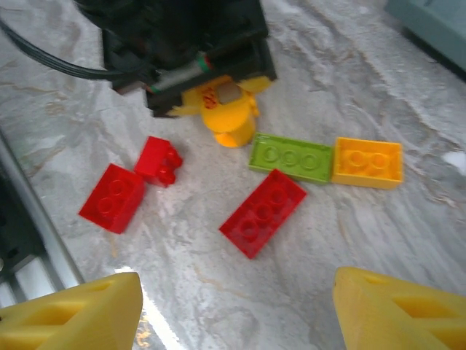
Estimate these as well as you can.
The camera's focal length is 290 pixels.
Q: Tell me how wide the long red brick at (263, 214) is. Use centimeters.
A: About 3.2 centimeters across.
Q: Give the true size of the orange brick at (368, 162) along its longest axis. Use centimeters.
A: around 5.0 centimeters
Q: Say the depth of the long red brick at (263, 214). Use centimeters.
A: Somewhere near 21.3 centimeters.
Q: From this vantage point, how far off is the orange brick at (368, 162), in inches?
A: The depth is 8.4 inches.
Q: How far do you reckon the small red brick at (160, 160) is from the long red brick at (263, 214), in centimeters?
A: Roughly 8.8 centimeters in a straight line.
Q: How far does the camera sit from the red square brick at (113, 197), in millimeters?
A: 222 millimeters from the camera.
